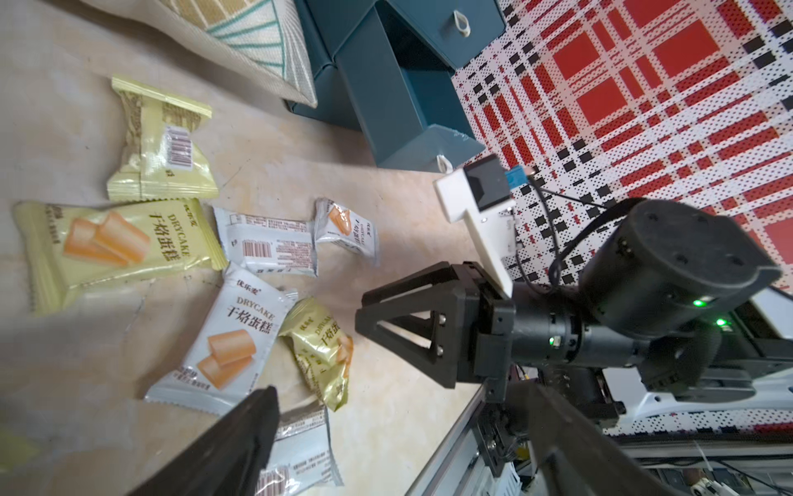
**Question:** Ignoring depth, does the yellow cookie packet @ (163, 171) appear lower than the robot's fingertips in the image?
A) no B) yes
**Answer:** A)

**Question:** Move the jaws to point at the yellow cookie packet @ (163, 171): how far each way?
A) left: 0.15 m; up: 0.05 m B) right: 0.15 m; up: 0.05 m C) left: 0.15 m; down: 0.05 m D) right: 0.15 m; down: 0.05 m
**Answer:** A)

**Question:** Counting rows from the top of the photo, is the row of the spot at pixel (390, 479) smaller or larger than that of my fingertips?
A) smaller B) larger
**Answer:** B)

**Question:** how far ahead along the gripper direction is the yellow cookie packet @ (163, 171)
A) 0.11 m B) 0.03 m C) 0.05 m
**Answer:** A)

